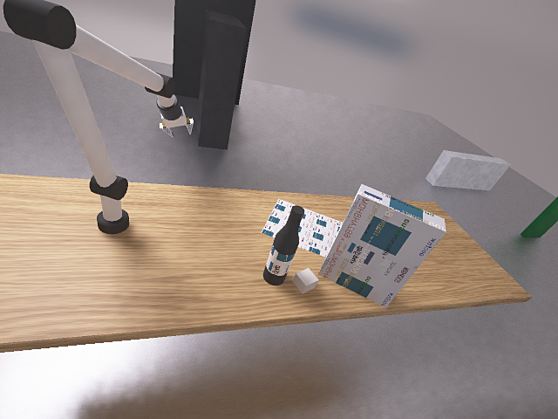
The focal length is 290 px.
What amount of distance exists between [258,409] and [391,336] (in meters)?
0.802

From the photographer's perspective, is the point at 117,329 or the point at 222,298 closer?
the point at 117,329

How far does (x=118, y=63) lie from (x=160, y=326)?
1.760 ft

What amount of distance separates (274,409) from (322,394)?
222 millimetres

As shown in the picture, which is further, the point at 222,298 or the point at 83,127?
the point at 222,298

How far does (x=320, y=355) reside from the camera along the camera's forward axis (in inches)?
54.46

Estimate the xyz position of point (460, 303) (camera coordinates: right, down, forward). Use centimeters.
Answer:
(54.7, 28.2, 88.6)

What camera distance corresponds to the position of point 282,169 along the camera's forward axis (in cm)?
270.5

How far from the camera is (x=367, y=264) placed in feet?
2.466

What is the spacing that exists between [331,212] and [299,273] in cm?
38.6

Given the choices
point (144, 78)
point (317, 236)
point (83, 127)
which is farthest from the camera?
point (317, 236)

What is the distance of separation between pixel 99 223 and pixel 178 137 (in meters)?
2.125

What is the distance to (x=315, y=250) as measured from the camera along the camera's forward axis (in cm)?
91.0

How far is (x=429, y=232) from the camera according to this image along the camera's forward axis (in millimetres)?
647

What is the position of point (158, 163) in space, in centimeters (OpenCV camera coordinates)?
(-93.9, -35.6, 228.8)

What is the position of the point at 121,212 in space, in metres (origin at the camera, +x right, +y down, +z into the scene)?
(-0.410, 0.008, 0.767)

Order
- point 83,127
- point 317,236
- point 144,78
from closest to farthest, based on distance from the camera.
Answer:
point 83,127 < point 144,78 < point 317,236

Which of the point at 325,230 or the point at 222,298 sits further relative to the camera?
the point at 325,230

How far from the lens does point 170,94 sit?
82.4cm

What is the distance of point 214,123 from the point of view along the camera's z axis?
8.375 feet

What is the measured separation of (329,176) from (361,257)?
84.17 inches

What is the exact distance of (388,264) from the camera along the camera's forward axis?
72.8 centimetres

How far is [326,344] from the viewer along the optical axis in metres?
1.437
